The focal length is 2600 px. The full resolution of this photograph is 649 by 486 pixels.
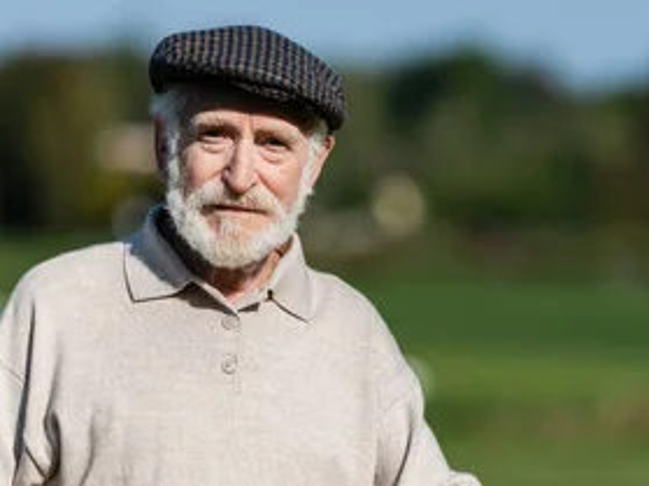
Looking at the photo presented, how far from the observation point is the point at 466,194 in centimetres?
6211

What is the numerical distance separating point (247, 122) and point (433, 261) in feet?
186

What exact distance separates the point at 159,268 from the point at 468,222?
58.3 meters

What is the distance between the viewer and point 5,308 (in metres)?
3.59

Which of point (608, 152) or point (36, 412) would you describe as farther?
point (608, 152)

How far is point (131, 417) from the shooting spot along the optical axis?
141 inches

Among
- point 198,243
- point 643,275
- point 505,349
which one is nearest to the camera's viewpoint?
point 198,243

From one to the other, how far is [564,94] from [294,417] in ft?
212

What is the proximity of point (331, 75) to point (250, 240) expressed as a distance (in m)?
0.27

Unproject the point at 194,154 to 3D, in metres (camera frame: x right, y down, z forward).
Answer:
(-0.18, -0.12, 3.57)

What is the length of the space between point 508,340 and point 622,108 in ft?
65.2

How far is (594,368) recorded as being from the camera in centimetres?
4022

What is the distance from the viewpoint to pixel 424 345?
45198 mm

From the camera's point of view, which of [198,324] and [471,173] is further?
[471,173]

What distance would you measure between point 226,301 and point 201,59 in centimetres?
35

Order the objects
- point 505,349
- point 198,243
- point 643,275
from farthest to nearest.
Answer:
point 643,275, point 505,349, point 198,243

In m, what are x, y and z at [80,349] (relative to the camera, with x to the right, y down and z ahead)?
(-0.34, 0.15, 3.60)

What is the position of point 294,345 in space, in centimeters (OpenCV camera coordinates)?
(-4, 14, 368)

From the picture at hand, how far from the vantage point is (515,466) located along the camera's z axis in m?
25.4

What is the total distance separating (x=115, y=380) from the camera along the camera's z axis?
11.8 ft

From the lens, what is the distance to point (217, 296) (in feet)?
11.9

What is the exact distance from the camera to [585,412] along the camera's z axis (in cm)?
2871
